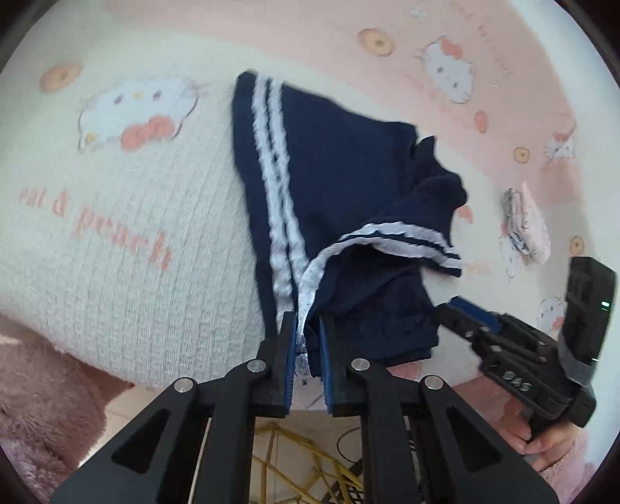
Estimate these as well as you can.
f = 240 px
Question: Report the depth value at the surface at (240, 371). Report lengths in centimetres. Round it. Reply in plain English.
Answer: Estimated at 7 centimeters.

Question: Which of these two is further from the camera: the surface at (186, 373), the surface at (234, 121)? Reply in plain English.
Answer: Probably the surface at (234, 121).

Question: What is the depth value of the surface at (256, 95), in centimetres? Round it. Reply in plain English.
Answer: Roughly 17 centimeters.

Question: Find the depth of the surface at (338, 293). Report lengths in centimetres. Round it. Reply in plain English.
Answer: Depth: 14 centimeters.

Question: distance camera the surface at (280, 192)
Report lengths in centimetres. Round it. Reply in plain English.
Answer: 16 centimeters.

Question: How far would I have to move to get from the surface at (280, 192) to the surface at (338, 293) in a straight line, in centimetres? Round it. Reply in plain English.
Answer: Approximately 8 centimeters.

